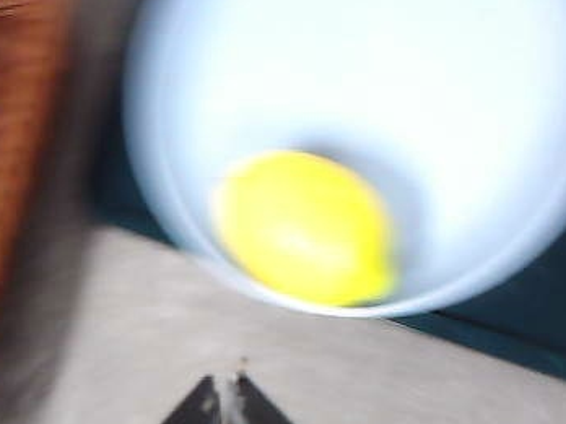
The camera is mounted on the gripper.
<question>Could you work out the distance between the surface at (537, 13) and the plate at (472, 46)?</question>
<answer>2.7 centimetres.</answer>
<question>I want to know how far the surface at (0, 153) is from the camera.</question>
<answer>31.4 centimetres.</answer>
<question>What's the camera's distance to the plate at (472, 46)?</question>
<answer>31.7 centimetres.</answer>
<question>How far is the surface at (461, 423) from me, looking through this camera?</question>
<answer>30.4 centimetres.</answer>
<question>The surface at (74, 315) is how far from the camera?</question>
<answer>36.2 centimetres.</answer>
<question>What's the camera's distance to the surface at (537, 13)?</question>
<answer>30.4 centimetres.</answer>
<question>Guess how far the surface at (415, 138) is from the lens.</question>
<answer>32.2 centimetres.</answer>
